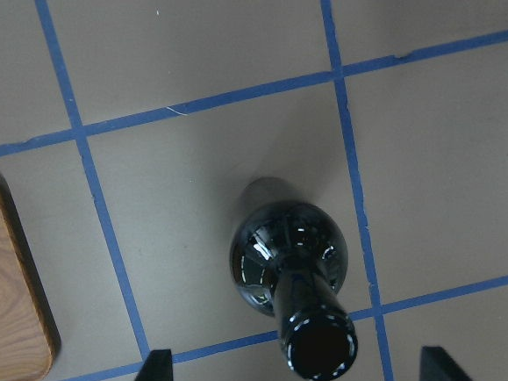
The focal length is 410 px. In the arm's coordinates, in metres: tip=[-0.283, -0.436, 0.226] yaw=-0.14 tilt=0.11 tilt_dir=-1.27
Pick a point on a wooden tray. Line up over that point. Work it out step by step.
Wooden tray: at (15, 342)
Spot straight below the gripper: (293, 357)
Gap right in the picture ≈ -0.248 m
Gap up in the picture ≈ -0.118 m (measured in the arm's xy plane; from this camera angle, the point appears above the landing spot)
Picture right, in the arm's axes = (cos(yaw), sin(yaw)) = (cos(-0.14), sin(-0.14)) = (0.990, -0.140)
Picture up, in the arm's axes = (-sin(yaw), cos(yaw)) = (0.140, 0.990)
Move = gap right × picture right + gap up × picture up = -0.248 × (0.990, -0.140) + (-0.118) × (0.140, 0.990) = (-0.262, -0.082) m
Target = tip + move = (-0.283, -0.436) + (-0.262, -0.082) = (-0.545, -0.518) m
Length of the move = √((-0.262)² + (-0.082)²) = 0.275 m
Lined up before moving (within 0.02 m)? 0.275 ≥ 0.02, so no
